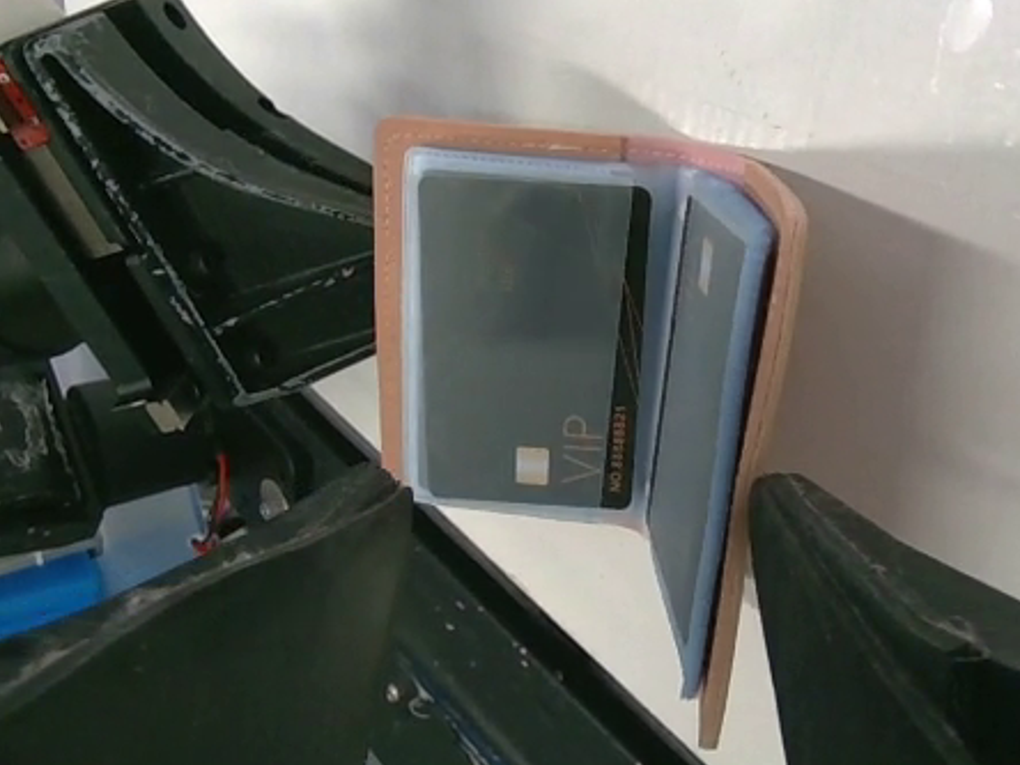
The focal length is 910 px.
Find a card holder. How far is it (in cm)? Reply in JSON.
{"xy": [589, 295], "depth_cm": 17.1}
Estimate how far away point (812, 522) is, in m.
0.111
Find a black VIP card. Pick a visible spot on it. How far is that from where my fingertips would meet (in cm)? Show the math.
Where the fingertips would meet: pixel (576, 483), depth ~ 14.9 cm
Black VIP card: pixel (534, 267), depth ~ 16.8 cm
Forward = object depth - fingertip depth = 16.8 - 14.9 = 1.9 cm
Right of the fingertips ~ -0.8 cm
Down from the fingertips ~ -3.8 cm
Straight-line distance = sqrt(forward**2 + right**2 + down**2) = sqrt(1.9**2 + (-0.8)**2 + (-3.8)**2) = 4.3 cm
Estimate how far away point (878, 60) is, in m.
0.172
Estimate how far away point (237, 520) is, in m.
0.467
